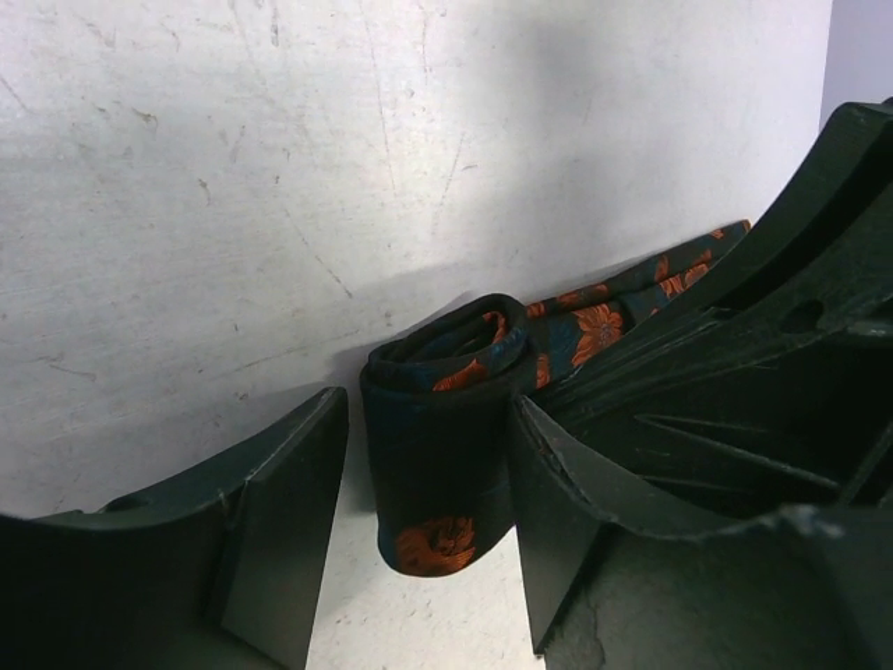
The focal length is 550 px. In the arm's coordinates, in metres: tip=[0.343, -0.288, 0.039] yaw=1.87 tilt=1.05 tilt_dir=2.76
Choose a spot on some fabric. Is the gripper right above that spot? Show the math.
Fabric: at (438, 387)
Spot straight below the gripper: (425, 404)
Error right in the picture: about -0.003 m
Error up in the picture: about 0.007 m
Picture right, in the arm's axes = (cos(yaw), sin(yaw)) = (cos(1.87), sin(1.87)) = (-0.295, 0.956)
Picture up, in the arm's axes = (-sin(yaw), cos(yaw)) = (-0.956, -0.295)
Move = error right * picture right + error up * picture up = -0.003 * (-0.295, 0.956) + 0.007 * (-0.956, -0.295) = (-0.006, -0.005) m
Goal = tip + move = (0.343, -0.288) + (-0.006, -0.005) = (0.337, -0.293) m
Distance to move = sqrt((-0.006)^2 + (-0.005)^2) = 0.008 m
Lined up (within 0.02 m)? 0.008 < 0.02, so yes
